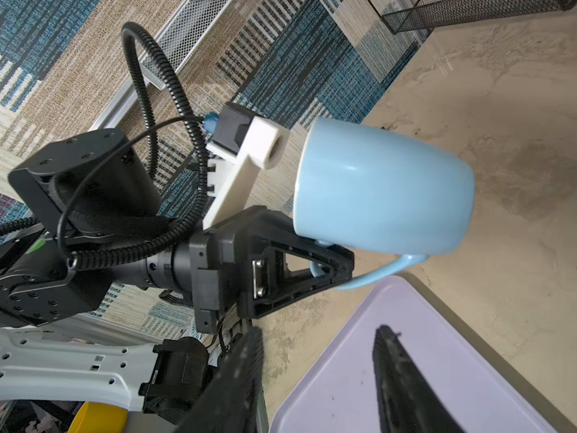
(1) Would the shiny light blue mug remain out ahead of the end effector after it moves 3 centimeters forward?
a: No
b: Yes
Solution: b
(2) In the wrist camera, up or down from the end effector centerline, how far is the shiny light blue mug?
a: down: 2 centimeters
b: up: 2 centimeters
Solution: b
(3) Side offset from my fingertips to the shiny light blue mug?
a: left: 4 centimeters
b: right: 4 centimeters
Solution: b
